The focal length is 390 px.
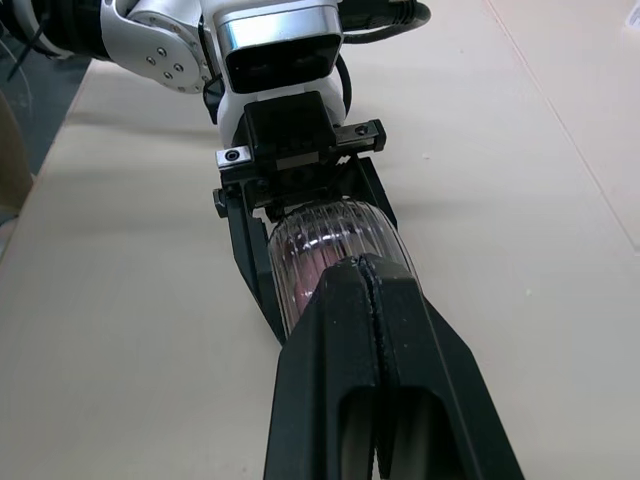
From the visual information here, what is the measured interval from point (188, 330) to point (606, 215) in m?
0.271

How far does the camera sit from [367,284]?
0.248ft

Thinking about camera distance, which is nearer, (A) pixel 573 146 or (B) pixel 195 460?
(B) pixel 195 460

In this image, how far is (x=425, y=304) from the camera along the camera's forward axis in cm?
7.0

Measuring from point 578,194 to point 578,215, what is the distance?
19 millimetres

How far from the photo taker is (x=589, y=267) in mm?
234

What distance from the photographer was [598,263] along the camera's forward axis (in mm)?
235

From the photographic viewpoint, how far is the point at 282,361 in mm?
64

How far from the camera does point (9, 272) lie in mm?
224

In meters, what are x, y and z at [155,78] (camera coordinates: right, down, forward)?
(-0.104, -0.101, 0.242)

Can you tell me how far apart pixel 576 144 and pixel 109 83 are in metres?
0.370

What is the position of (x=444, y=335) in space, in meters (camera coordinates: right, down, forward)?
(0.021, 0.016, 0.066)

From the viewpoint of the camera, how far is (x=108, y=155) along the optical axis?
0.274 meters

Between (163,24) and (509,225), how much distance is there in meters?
0.238

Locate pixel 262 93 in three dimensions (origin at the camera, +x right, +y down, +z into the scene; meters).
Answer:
(-0.025, -0.063, 0.167)

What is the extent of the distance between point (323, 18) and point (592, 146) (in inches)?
10.20

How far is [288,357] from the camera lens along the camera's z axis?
0.064 m

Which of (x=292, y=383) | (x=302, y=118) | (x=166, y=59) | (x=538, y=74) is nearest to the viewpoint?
(x=292, y=383)

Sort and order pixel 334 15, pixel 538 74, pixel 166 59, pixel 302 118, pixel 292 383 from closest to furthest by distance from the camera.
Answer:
pixel 292 383 → pixel 334 15 → pixel 302 118 → pixel 166 59 → pixel 538 74

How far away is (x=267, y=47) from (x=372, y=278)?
0.091 m

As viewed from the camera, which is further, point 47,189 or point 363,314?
point 47,189

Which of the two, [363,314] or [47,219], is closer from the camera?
[363,314]

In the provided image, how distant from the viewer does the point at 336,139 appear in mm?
167
